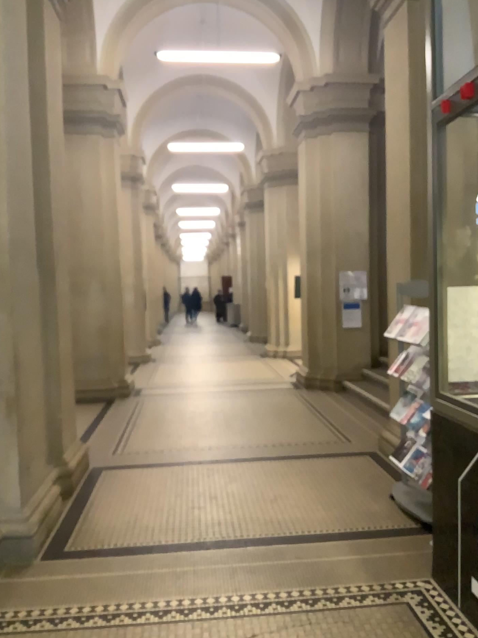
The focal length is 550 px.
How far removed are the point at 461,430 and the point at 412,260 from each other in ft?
7.40

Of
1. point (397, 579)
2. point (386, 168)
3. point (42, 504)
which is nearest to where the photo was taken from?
point (397, 579)

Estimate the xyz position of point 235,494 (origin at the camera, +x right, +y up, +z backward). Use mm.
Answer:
(-30, -1323, -4192)

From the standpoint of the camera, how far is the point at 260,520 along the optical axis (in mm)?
3733

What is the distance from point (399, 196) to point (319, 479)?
2.47 m

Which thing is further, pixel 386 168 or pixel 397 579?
pixel 386 168

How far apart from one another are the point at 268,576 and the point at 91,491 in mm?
1821

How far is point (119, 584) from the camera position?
3.00 meters

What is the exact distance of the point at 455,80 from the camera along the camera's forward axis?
147 inches

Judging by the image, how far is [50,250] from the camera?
4257 mm

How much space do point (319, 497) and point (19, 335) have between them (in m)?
2.39

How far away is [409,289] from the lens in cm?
416

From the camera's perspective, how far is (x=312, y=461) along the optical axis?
4.89 meters

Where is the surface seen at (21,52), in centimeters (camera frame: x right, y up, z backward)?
(-151, 185, -384)

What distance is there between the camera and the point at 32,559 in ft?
10.7

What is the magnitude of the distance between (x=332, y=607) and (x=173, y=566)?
36.9 inches

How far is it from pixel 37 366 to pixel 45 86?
225 centimetres

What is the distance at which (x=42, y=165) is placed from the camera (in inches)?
163

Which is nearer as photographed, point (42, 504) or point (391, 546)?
point (391, 546)

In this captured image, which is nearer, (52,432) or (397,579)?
(397,579)

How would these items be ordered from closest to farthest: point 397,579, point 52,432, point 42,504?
point 397,579
point 42,504
point 52,432

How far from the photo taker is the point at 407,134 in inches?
183

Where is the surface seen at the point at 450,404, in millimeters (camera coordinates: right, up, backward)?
(1055, -426, -2765)
